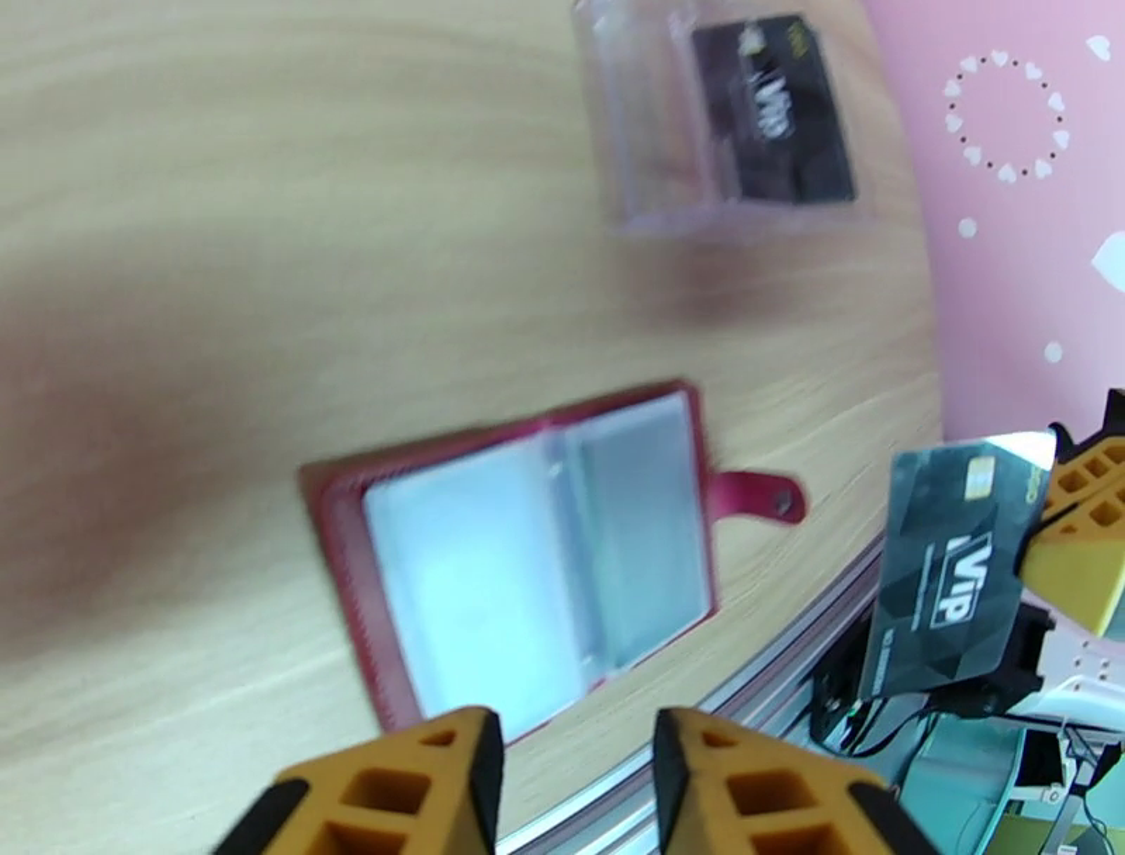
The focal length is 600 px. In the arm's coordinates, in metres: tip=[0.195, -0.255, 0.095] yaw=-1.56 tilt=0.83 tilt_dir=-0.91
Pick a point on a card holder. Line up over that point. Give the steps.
Card holder: pixel (513, 563)
Where the gripper would land: (369, 608)
Gap right in the picture ≈ 0.046 m
Gap up in the picture ≈ 0.009 m
Picture right, in the arm's axes = (cos(yaw), sin(yaw)) = (cos(-1.56), sin(-1.56)) = (0.011, -1.000)
Picture up, in the arm's axes = (-sin(yaw), cos(yaw)) = (1.000, 0.011)
Move = gap right · picture right + gap up · picture up = 0.046 · (0.011, -1.000) + 0.009 · (1.000, 0.011) = (0.010, -0.046) m
Goal = tip + move = (0.195, -0.255) + (0.010, -0.046) = (0.205, -0.301) m
Distance to move = √(0.010² + (-0.046)²) = 0.047 m
Lined up before the move (within 0.02 m)? 0.047 ≥ 0.02, so no
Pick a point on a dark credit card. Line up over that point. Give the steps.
Dark credit card: pixel (966, 502)
Where the gripper would land: (369, 608)
Gap right in the picture ≈ 0.097 m
Gap up in the picture ≈ 0.032 m
Picture right, in the arm's axes = (cos(yaw), sin(yaw)) = (cos(-1.56), sin(-1.56)) = (0.011, -1.000)
Picture up, in the arm's axes = (-sin(yaw), cos(yaw)) = (1.000, 0.011)
Move = gap right · picture right + gap up · picture up = 0.097 · (0.011, -1.000) + 0.032 · (1.000, 0.011) = (0.033, -0.097) m
Goal = tip + move = (0.195, -0.255) + (0.033, -0.097) = (0.228, -0.352) m
Distance to move = √(0.033² + (-0.097)²) = 0.102 m
Lined up before the move (within 0.02 m)? 0.102 ≥ 0.02, so no
